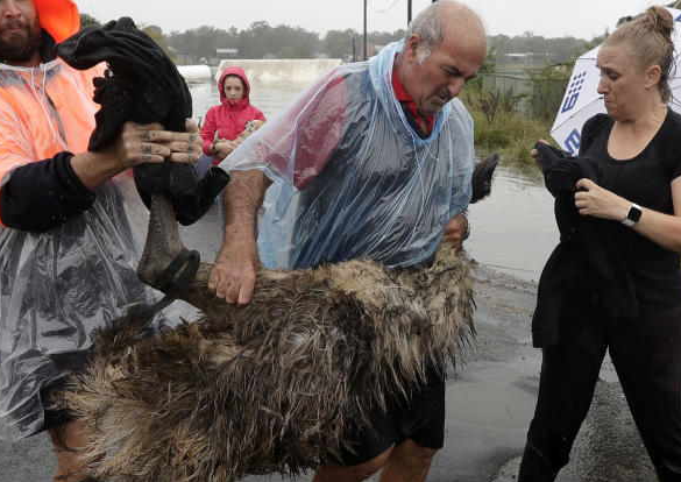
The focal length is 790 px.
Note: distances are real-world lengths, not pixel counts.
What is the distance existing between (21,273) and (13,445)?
2125 millimetres

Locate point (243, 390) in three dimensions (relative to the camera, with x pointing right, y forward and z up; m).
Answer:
(-0.27, 2.24, -0.42)

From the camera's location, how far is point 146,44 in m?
2.15

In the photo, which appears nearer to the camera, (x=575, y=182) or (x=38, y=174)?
(x=38, y=174)

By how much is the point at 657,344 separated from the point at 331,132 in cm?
138

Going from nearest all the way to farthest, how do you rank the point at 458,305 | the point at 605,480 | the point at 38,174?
the point at 38,174 → the point at 458,305 → the point at 605,480

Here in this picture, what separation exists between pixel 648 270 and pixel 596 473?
1.39m

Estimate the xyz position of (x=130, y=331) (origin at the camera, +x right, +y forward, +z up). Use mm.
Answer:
(-643, 2490, -281)

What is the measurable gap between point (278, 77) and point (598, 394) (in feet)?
170

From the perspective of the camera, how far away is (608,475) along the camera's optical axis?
3.65m

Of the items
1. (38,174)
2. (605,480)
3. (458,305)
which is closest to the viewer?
(38,174)

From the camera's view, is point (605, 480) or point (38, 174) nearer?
point (38, 174)

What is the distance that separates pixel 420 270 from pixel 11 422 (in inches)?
53.5

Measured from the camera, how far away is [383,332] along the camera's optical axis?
2.39 meters

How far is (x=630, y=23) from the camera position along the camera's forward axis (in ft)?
9.09

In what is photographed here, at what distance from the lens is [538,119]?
20.3 meters

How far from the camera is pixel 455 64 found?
252cm

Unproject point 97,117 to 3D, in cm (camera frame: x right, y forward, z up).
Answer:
(-63, 216, 32)

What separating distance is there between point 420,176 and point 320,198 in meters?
0.34

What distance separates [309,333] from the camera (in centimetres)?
230

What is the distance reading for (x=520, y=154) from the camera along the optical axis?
16.6 m

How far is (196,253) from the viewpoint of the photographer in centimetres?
235
